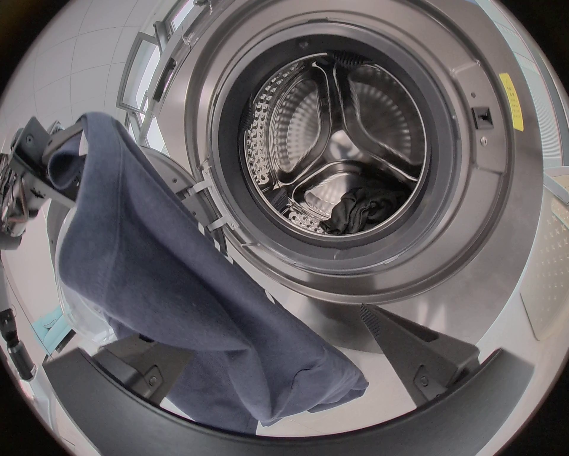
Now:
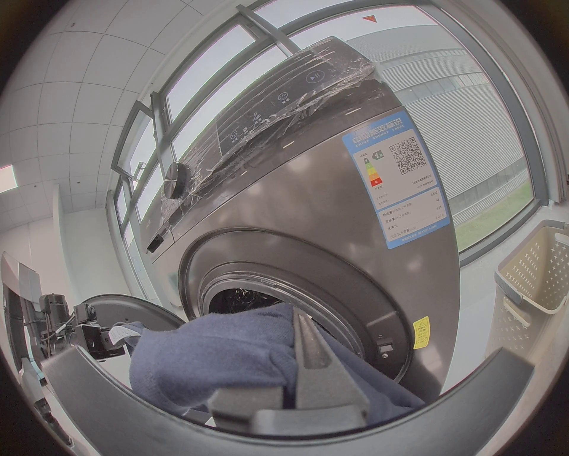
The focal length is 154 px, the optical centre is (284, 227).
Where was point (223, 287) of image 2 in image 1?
[247, 59]
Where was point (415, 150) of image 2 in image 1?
out of view
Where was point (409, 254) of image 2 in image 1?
out of view
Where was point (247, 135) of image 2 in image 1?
out of view
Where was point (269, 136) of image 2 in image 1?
out of view
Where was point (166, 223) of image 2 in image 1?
[185, 35]
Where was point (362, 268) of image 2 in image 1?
out of view
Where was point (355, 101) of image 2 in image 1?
out of view
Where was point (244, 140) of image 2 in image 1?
out of view
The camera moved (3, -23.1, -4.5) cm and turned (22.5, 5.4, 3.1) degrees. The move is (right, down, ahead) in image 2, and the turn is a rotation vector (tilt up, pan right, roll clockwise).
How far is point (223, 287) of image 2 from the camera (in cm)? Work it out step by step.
Match in image 1: (247, 59)
Lens distortion: too large to triangulate
Estimated depth ≈ 22.6 cm
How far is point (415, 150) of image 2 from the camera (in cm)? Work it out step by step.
Match in image 1: out of view, so can't triangulate
Estimated depth ≈ 9.9 cm
